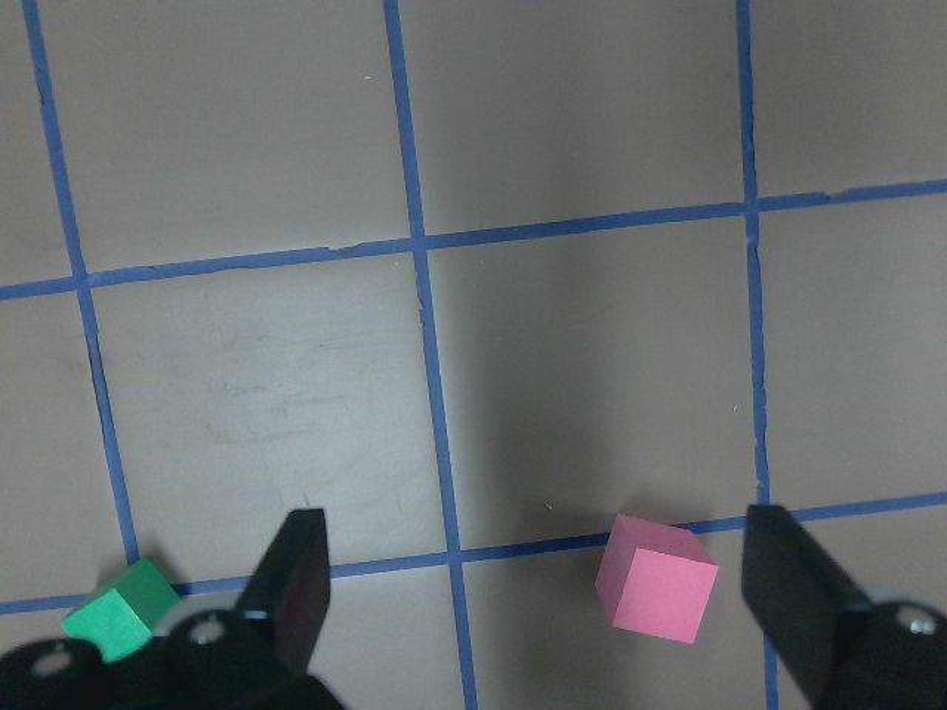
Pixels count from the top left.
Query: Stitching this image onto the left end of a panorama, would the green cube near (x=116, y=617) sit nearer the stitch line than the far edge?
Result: no
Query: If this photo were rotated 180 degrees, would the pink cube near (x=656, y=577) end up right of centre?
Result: no
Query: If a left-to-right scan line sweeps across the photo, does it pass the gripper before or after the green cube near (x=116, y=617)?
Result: after
